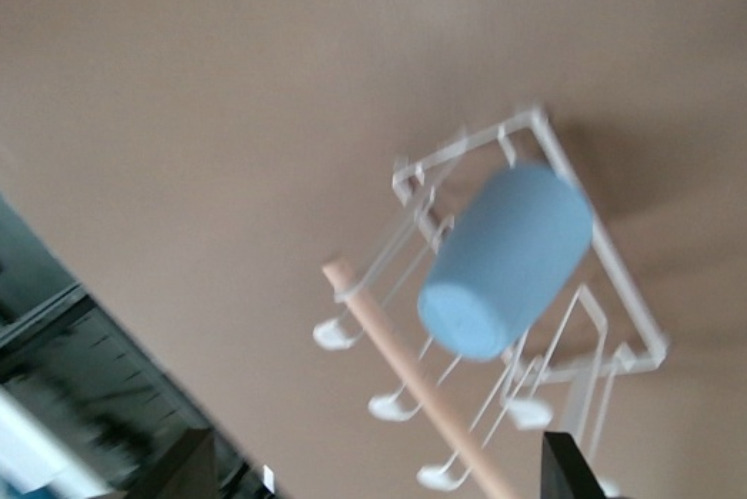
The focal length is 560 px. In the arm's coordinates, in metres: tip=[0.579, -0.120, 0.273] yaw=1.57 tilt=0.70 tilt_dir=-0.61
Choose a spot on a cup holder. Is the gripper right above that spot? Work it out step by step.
Cup holder: pixel (623, 320)
Where the gripper would land: (574, 119)
Gap right in the image ≈ 0.063 m
Gap up in the image ≈ -0.159 m
Image right, in the arm's axes = (cos(yaw), sin(yaw)) = (cos(1.57), sin(1.57)) = (0.001, 1.000)
Image up, in the arm's axes = (-sin(yaw), cos(yaw)) = (-1.000, 0.001)
Move = gap right × image right + gap up × image up = 0.063 × (0.001, 1.000) + (-0.159) × (-1.000, 0.001) = (0.159, 0.063) m
Goal = tip + move = (0.579, -0.120) + (0.159, 0.063) = (0.738, -0.057) m
Length of the move = √(0.159² + 0.063²) = 0.171 m
Lined up (within 0.02 m)? 0.171 ≥ 0.02, so no
